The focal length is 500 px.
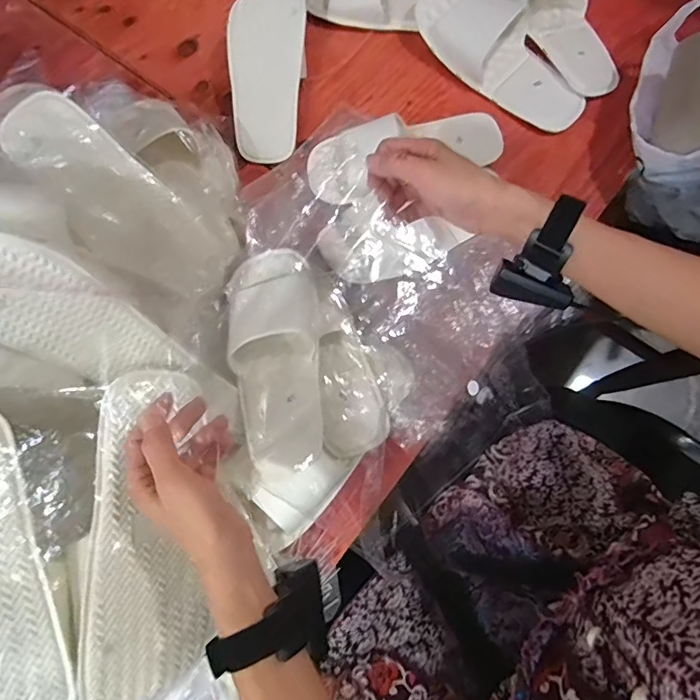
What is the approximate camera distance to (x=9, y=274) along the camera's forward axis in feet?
1.130

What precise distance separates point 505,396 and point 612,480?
145mm

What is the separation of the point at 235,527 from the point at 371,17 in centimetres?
69.9

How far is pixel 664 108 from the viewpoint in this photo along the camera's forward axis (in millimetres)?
634

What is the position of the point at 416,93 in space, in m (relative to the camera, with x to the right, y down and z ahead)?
(0.096, -0.365, 0.702)

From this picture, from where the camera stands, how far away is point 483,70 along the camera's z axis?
2.187 ft

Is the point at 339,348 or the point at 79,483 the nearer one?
the point at 79,483

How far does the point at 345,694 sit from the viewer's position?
51.6cm

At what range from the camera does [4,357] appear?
401mm

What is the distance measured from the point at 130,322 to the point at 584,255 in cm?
37.0

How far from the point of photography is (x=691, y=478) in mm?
647

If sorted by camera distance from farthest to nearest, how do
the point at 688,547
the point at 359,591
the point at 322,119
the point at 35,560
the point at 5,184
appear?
the point at 322,119 → the point at 359,591 → the point at 5,184 → the point at 35,560 → the point at 688,547

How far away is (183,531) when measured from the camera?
13.15 inches

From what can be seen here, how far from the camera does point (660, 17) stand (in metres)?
0.724

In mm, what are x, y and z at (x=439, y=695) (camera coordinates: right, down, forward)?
(79, 303, 438)

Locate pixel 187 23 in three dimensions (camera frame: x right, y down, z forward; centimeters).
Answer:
(-23.7, -47.9, 73.6)

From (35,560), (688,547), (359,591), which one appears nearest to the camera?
(688,547)

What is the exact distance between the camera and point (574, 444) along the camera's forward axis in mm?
570

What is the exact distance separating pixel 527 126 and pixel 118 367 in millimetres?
586

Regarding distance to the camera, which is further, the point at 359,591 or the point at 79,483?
the point at 359,591

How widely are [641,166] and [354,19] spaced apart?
0.449 meters

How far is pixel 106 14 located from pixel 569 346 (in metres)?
1.101

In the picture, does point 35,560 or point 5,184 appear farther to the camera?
point 5,184
